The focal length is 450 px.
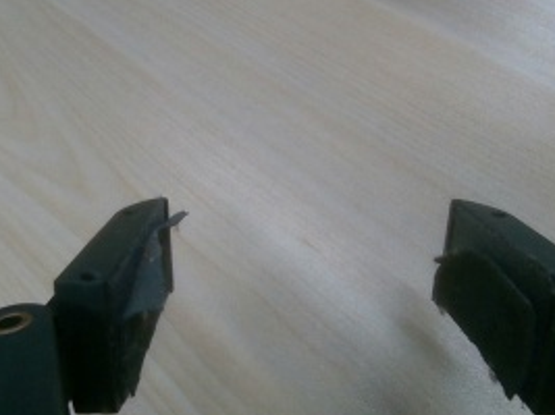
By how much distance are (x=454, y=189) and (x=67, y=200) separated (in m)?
0.124

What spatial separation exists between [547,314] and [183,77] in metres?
0.141

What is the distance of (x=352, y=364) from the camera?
11.9cm

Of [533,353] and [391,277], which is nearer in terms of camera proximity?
[533,353]

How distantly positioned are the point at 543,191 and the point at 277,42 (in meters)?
0.106

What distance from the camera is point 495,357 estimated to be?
8.0cm

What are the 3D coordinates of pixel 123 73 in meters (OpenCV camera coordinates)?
(-0.059, -0.052, 0.171)

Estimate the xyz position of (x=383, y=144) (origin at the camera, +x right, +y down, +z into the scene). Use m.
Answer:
(0.035, -0.021, 0.149)

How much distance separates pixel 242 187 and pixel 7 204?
0.261 feet

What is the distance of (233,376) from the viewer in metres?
0.119

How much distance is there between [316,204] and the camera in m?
0.141

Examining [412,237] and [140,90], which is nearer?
[412,237]

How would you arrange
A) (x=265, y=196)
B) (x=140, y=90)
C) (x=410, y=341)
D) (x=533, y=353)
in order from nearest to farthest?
(x=533, y=353), (x=410, y=341), (x=265, y=196), (x=140, y=90)

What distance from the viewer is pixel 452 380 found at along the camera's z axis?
115 mm

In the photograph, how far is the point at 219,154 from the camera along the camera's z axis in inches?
5.95

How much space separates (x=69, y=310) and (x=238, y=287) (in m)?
0.069

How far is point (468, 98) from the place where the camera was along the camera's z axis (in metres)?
0.155

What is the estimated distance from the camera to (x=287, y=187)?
144mm

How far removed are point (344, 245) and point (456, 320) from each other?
0.038 meters

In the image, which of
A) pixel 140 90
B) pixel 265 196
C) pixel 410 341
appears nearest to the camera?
pixel 410 341

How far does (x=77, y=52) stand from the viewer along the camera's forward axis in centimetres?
17.8

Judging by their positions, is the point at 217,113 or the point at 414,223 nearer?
the point at 414,223

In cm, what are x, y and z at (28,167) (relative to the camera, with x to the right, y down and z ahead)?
(-8.7, -1.4, 15.4)
